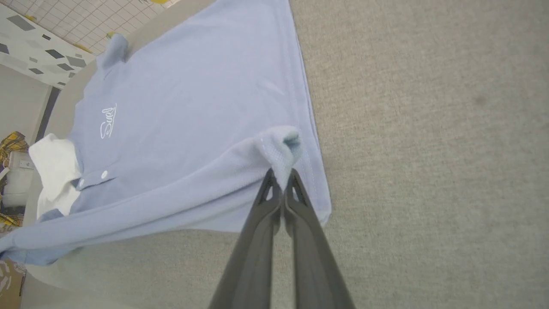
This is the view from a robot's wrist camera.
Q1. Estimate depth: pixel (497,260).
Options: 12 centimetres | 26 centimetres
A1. 12 centimetres

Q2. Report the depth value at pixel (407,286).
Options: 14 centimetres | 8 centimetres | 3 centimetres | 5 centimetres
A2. 14 centimetres

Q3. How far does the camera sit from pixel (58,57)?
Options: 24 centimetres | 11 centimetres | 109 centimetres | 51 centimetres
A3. 109 centimetres

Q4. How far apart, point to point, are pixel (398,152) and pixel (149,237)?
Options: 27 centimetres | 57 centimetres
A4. 27 centimetres

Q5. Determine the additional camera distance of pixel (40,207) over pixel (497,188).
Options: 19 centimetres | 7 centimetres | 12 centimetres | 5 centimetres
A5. 19 centimetres

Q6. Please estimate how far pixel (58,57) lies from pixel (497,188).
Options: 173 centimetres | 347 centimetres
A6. 173 centimetres

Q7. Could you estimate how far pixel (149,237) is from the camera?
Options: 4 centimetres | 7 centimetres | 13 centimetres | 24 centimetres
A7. 24 centimetres

